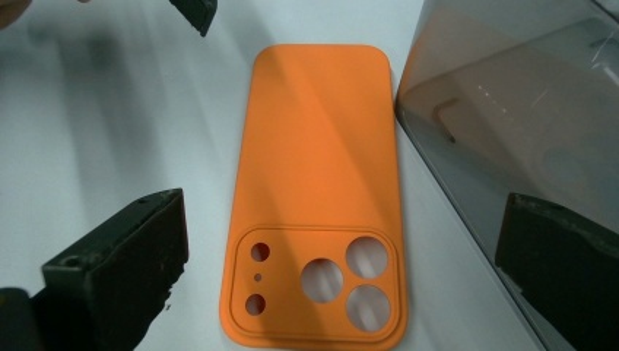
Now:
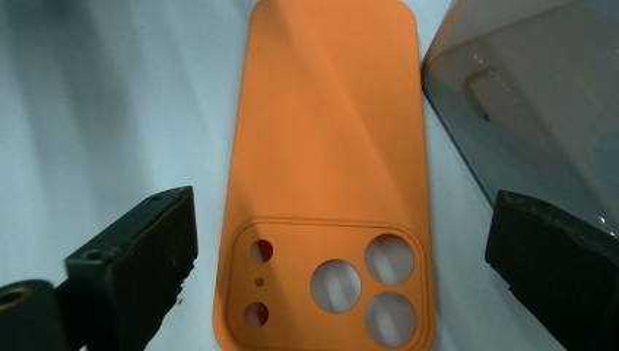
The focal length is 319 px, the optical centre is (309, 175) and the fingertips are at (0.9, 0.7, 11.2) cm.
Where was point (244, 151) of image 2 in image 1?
[247, 171]
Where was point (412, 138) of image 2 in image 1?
[385, 155]
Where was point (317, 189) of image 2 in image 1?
[306, 200]
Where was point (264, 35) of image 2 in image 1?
[264, 78]
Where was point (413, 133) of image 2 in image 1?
[386, 151]
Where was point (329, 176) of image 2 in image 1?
[316, 189]
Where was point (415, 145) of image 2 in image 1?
[388, 161]
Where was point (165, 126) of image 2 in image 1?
[183, 154]
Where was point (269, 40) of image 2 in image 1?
[268, 82]
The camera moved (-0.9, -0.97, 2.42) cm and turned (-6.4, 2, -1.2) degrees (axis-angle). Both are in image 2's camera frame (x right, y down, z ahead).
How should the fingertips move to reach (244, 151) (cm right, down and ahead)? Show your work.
Match in image 1: (247, 171)
Lens distortion: small
Without the rotation = (247, 171) rotated by (6.4, -2, 1.2) degrees = (235, 134)
Shift in y = 134 - 151 = -17 px
Pixels from centre = 134 - 175 = -41 px
Depth = (focal length · move down - pixels from centre · move ahead) / shift = (319 · (-0.97) - (-41) · 2.42) / (-17) = (-309.43 - (-99.22)) / (-17) = -210.21 / (-17) = 12.4 cm
Right of the camera = (x - centre x) · depth / focal length = (244 - 309) · 12.4 / 319 = -2.5 cm
Down from the camera = (y - centre y) · depth / focal length = (151 - 175) · 12.4 / 319 = -0.9 cm
Offset = (right, down, depth) - fingertips = (-2.5, -0.9, 12.4) - (0.9, 0.7, 11.2) = (-3.4, -1.6, 1.2) cm
Between the fingers? no
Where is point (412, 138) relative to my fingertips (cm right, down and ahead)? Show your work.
Match in image 1: (385, 155)
Lens distortion: small
Without the rotation = (385, 155) rotated by (6.4, -2, 1.2) degrees = (375, 121)
Shift in x = 375 - 412 = -37 px
Pixels from centre = 375 - 309 = 66 px
Depth = (focal length · move right - pixels from centre · move ahead) / shift = (319 · (-0.9) - 66 · 2.42) / (-37) = (-287.1 - 159.72) / (-37) = -446.82 / (-37) = 12.1 cm
Right of the camera = (x - centre x) · depth / focal length = (412 - 309) · 12.1 / 319 = 3.9 cm
Down from the camera = (y - centre y) · depth / focal length = (138 - 175) · 12.1 / 319 = -1.4 cm
Offset = (right, down, depth) - fingertips = (3.9, -1.4, 12.1) - (0.9, 0.7, 11.2) = (3.0, -2.1, 0.9) cm
Between the fingers? maybe
